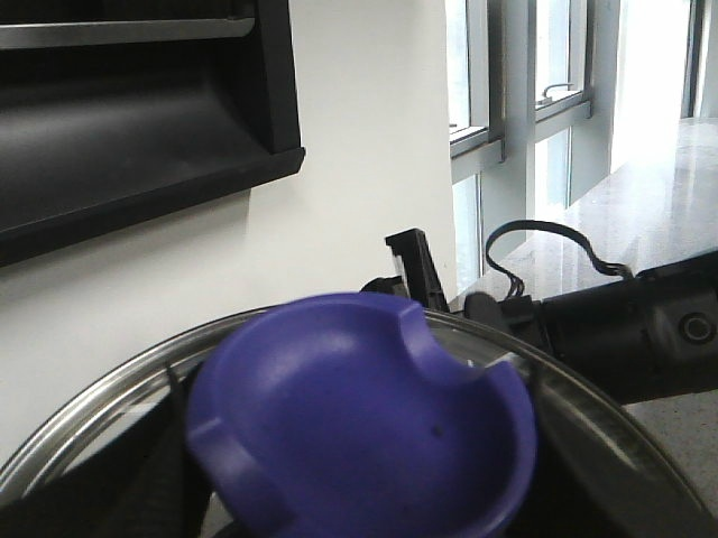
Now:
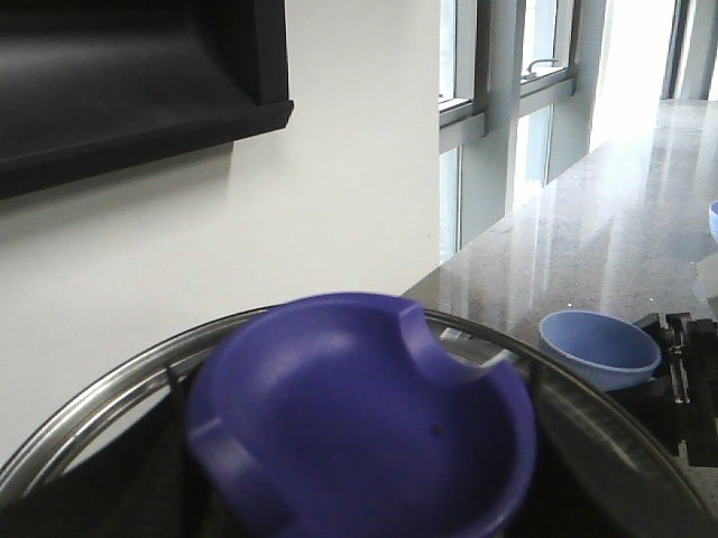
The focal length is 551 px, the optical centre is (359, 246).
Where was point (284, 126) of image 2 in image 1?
[297, 171]
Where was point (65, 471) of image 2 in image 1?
on the gripper
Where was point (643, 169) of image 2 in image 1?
[663, 190]
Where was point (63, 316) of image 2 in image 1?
[93, 360]
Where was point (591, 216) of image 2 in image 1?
[613, 241]
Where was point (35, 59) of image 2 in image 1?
[65, 125]
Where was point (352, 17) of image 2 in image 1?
[361, 63]
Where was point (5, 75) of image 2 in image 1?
[38, 141]
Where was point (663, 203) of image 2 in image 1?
[684, 224]
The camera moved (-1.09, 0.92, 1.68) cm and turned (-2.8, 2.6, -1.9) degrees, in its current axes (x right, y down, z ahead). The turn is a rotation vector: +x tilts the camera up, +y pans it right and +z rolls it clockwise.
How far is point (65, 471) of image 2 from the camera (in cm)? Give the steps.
Match in image 1: it moves with the camera, so can't triangulate
Depth by eye ≈ 7.1 cm
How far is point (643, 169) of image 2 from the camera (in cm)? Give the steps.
Match in image 1: (663, 190)
Lens distortion: small
With the camera's turn undone = (663, 190) rotated by (2.8, -2.6, 1.9) degrees = (635, 174)
Shift in x = 635 - 643 = -8 px, too small to triangulate
Depth by eye ≈ 131.0 cm
